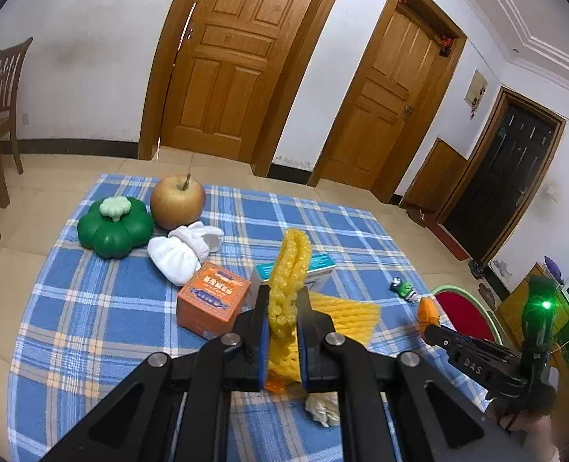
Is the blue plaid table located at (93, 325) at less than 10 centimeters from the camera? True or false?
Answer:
False.
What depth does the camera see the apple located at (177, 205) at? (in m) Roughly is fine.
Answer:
Approximately 0.25 meters.
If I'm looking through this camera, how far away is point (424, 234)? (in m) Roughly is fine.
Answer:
About 2.11 meters from the camera.
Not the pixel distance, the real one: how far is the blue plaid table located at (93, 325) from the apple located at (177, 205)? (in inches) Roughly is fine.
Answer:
~6 inches
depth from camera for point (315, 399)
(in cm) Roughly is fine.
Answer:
I'd estimate 15 centimeters.
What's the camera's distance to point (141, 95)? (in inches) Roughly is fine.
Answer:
Looks like 46 inches.
